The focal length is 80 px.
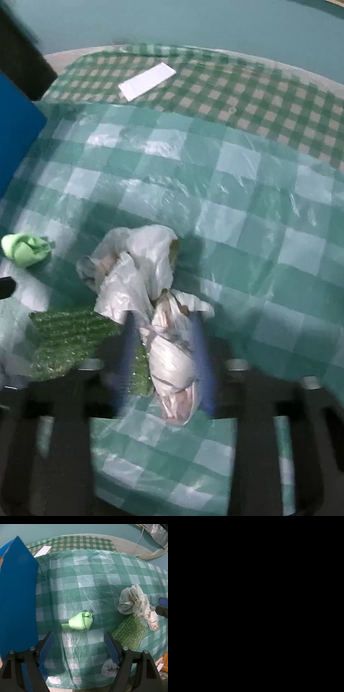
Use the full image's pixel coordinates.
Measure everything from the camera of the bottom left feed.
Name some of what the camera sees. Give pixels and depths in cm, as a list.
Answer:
- blue cardboard box (16,596): 8.5 cm
- rolled light-green cloth (80,623): 13.0 cm
- rolled grey sock (109,669): 11.8 cm
- green-and-white checked plastic tablecloth (92,578): 17.0 cm

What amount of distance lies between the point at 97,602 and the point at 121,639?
0.10m

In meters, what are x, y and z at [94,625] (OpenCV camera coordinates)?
(0.023, 0.035, 0.160)

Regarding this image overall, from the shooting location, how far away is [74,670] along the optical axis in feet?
0.47

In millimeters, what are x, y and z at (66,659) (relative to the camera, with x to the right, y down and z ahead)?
(-37, 115, 147)

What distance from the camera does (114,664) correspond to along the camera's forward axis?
120 millimetres

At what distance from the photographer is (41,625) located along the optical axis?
15.1 centimetres

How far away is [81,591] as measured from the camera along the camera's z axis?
165 mm

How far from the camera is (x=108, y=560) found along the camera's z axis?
178 mm

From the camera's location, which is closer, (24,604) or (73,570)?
(24,604)

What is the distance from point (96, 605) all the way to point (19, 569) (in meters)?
0.16

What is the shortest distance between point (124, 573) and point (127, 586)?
1.45 inches

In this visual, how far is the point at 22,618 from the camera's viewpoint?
100 millimetres

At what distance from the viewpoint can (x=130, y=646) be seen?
134mm

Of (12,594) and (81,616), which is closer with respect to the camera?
(12,594)

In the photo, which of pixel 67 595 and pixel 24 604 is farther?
pixel 67 595

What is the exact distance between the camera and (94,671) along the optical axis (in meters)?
0.15

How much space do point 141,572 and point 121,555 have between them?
0.08 metres
